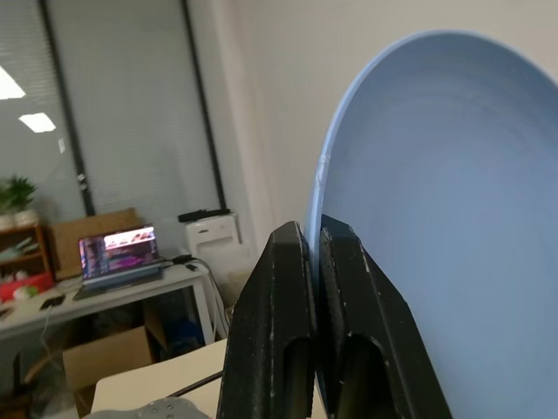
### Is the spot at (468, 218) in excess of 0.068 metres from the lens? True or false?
True.

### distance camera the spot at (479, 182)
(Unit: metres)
0.152

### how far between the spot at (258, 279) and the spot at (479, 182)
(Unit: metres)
0.127

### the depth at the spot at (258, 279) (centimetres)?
7.0

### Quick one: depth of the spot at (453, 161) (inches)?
5.8

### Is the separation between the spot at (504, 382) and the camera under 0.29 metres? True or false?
True.

